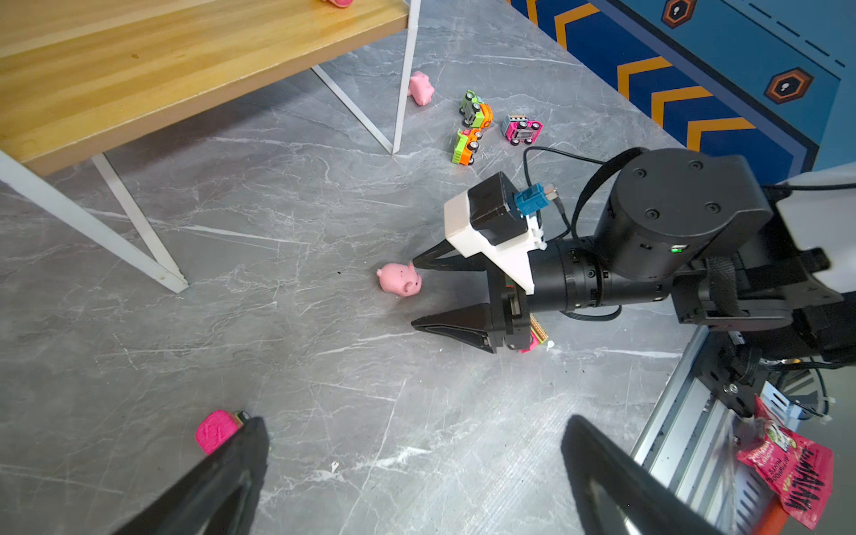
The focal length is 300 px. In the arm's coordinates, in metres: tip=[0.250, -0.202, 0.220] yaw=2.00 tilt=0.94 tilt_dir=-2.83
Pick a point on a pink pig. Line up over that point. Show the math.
Pink pig: at (399, 277)
Spot straight below the gripper: (378, 426)
Gap right in the image ≈ 0.014 m
Gap up in the image ≈ 0.130 m
Image right, in the arm's axes = (cos(yaw), sin(yaw)) = (cos(2.00), sin(2.00)) = (-0.416, 0.909)
Image up, in the arm's axes = (-sin(yaw), cos(yaw)) = (-0.909, -0.416)
Move = gap right × image right + gap up × image up = 0.014 × (-0.416, 0.909) + 0.130 × (-0.909, -0.416) = (-0.124, -0.041) m
New position = tip + move = (0.250, -0.202) + (-0.124, -0.041) = (0.126, -0.243) m
Distance to move = √((-0.124)² + (-0.041)²) = 0.131 m
Lined up already (within 0.02 m)? 0.131 ≥ 0.02, so no
